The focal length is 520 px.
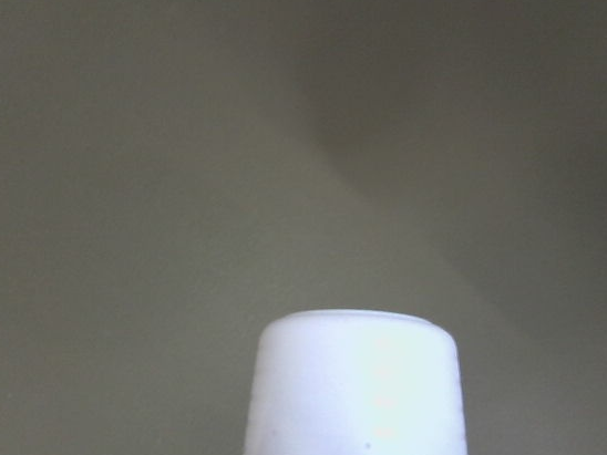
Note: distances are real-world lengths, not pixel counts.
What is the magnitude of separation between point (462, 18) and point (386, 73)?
28 mm

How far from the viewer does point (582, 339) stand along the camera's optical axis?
0.793 feet

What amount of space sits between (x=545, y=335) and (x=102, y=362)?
0.719 feet

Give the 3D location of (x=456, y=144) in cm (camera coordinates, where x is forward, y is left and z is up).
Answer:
(18.2, -5.4, 2.9)

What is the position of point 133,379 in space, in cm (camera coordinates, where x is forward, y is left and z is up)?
(27.1, 8.9, -8.0)

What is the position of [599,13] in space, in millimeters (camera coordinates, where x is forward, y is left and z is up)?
(153, -89, 64)

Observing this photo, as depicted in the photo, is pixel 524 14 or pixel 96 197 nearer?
pixel 524 14

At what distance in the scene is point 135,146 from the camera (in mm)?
187

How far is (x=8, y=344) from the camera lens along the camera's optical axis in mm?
258

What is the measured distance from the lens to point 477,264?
0.216m

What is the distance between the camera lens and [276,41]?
162 mm

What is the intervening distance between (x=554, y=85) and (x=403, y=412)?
11.9cm

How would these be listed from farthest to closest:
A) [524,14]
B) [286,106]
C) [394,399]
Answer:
1. [286,106]
2. [524,14]
3. [394,399]

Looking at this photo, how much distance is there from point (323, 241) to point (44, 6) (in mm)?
125

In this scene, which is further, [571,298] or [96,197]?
[571,298]

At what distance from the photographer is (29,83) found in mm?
174

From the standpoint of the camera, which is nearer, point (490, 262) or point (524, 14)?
point (524, 14)

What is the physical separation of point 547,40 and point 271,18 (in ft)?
0.280

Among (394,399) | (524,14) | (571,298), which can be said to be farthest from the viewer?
(571,298)

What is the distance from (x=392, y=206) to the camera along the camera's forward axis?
0.654ft

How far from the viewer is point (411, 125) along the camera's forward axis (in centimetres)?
17.8

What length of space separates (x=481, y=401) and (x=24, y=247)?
235 mm

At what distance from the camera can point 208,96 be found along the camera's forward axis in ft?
0.573
